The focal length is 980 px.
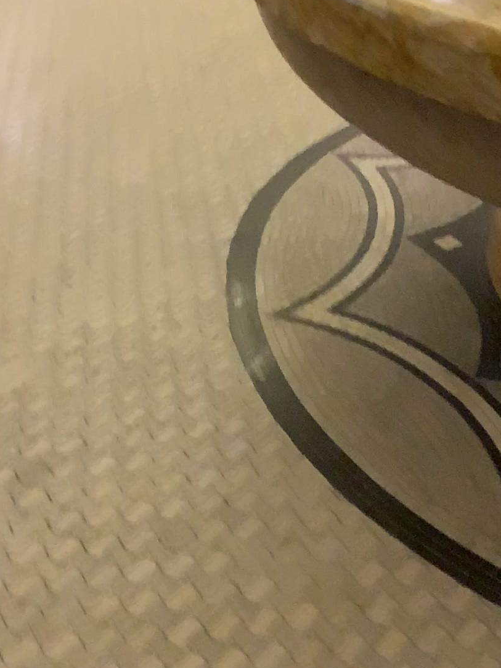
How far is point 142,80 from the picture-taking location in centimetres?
288

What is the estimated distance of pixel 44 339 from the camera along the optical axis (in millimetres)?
1892

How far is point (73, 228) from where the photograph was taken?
2.21m

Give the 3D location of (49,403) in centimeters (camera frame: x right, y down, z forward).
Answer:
(-36, 12, 175)

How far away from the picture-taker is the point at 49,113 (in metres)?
2.71

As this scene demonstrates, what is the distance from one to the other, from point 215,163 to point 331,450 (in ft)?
3.43

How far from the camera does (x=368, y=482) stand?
1582 millimetres

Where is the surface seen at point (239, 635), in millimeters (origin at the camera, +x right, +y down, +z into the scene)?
(-16, 415, 1365)

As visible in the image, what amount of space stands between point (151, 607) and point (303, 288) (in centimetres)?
81

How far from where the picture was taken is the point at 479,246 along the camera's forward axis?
6.84 ft

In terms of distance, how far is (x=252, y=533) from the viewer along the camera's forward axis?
1509 millimetres

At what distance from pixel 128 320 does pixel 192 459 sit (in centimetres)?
41

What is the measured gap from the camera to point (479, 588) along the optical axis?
142 centimetres

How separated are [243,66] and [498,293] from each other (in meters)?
1.33

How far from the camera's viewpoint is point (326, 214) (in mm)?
2241

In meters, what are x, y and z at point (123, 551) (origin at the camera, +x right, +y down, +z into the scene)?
(-0.19, 0.33, 1.48)
